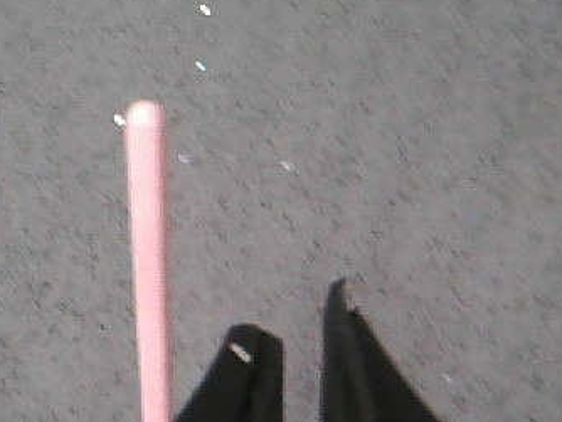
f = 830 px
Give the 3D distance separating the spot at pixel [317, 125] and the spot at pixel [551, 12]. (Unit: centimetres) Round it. About 16 centimetres.
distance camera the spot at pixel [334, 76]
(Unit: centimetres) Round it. About 45 centimetres.
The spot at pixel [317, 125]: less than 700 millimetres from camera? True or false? True.
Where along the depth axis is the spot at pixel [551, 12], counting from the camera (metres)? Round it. About 0.47 metres.
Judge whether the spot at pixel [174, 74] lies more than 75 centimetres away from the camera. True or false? False.
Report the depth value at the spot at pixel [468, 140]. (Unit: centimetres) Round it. About 42 centimetres.
